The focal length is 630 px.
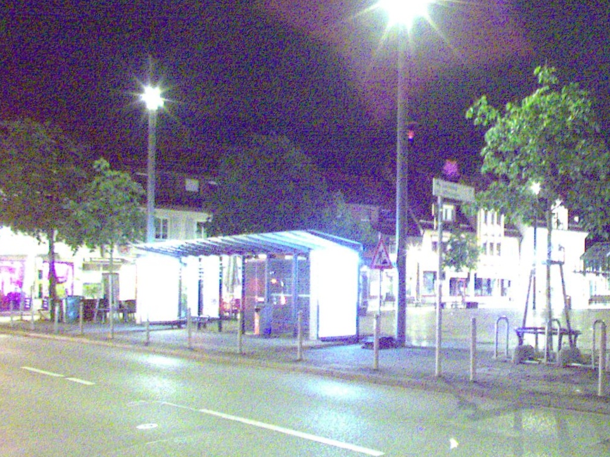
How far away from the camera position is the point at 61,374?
444 inches

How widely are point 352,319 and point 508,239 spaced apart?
1837 inches

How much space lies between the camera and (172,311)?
2144cm

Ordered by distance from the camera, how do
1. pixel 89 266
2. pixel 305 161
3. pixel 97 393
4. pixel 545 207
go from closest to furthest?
pixel 97 393, pixel 545 207, pixel 305 161, pixel 89 266

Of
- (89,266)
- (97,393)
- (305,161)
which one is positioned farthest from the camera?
(89,266)

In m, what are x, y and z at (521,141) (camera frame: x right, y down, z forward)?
(3.71, -1.47, 10.57)

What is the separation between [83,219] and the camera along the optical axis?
24.8 meters

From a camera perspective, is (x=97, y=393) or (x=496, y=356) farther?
(x=496, y=356)

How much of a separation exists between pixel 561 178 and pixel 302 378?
20.1ft

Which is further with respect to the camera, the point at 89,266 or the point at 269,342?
the point at 89,266

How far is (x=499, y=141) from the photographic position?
11385mm

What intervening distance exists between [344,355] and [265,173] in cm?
2243

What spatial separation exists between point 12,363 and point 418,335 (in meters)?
10.1

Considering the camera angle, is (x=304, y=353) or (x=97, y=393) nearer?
(x=97, y=393)

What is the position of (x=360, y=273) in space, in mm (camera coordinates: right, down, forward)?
(1372, 1050, 15345)

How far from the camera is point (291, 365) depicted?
11339 mm

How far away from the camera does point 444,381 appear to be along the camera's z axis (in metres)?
8.85

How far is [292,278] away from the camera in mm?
18683

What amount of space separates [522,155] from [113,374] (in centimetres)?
834

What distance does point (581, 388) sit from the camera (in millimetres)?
7998

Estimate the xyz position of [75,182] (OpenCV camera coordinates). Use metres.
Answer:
(-9.26, -1.76, 28.25)

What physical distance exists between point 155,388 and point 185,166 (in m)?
36.6

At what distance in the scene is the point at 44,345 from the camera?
17873 millimetres
